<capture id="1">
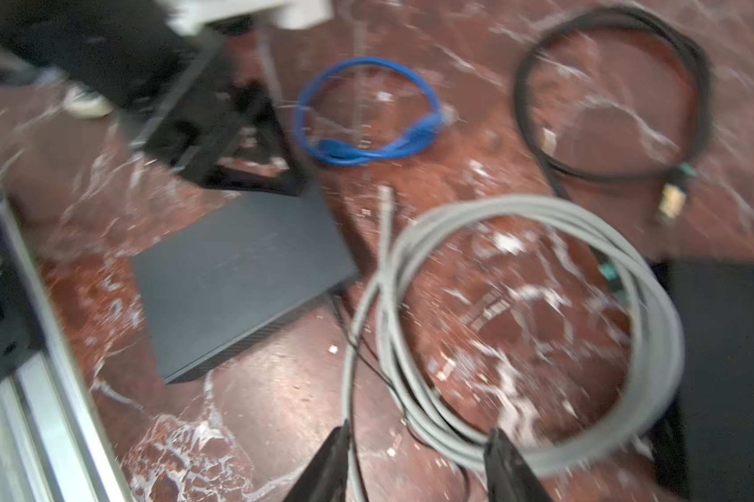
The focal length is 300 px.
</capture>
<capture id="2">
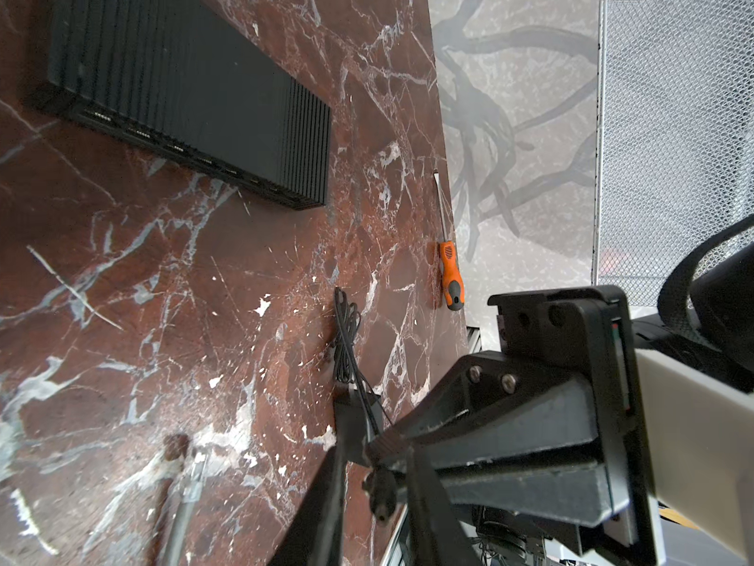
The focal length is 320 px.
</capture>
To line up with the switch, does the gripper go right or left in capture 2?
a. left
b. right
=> a.
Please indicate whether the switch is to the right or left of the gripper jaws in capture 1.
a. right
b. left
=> a.
